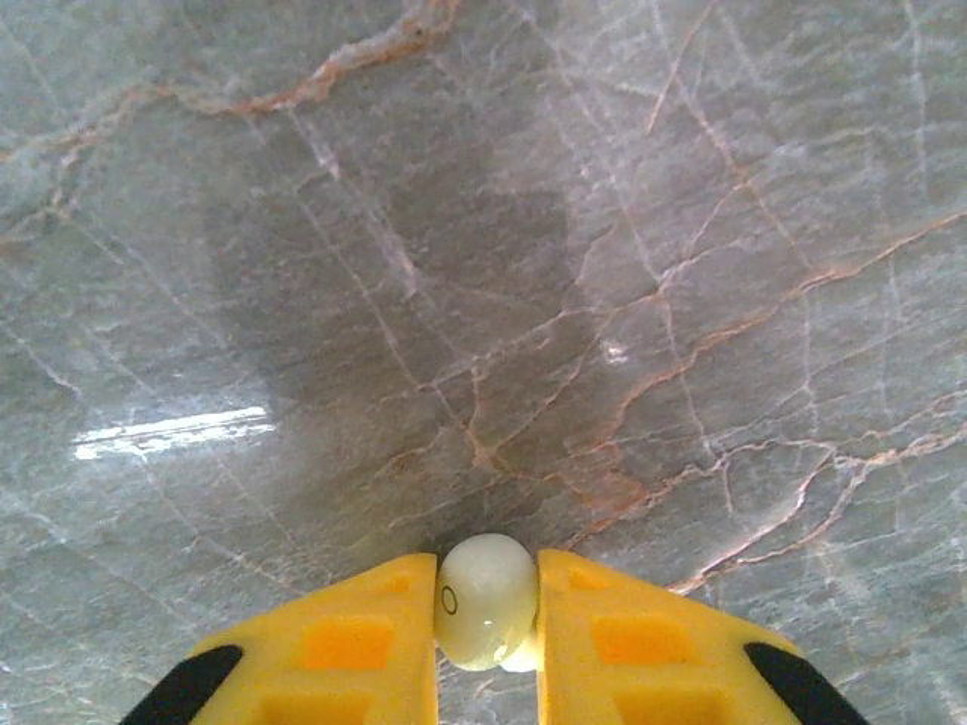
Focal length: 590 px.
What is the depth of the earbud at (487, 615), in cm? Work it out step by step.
Actual span ≈ 1.9 cm
Opposite edges: (487, 533), (487, 669)
Apparent span = 669 − 533 = 136 px
Depth = focal length × actual span / apparent span = 590 × 1.9 / 136 = 8.2 cm
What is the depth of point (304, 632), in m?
0.068
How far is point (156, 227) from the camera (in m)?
0.066
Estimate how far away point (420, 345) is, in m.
0.077
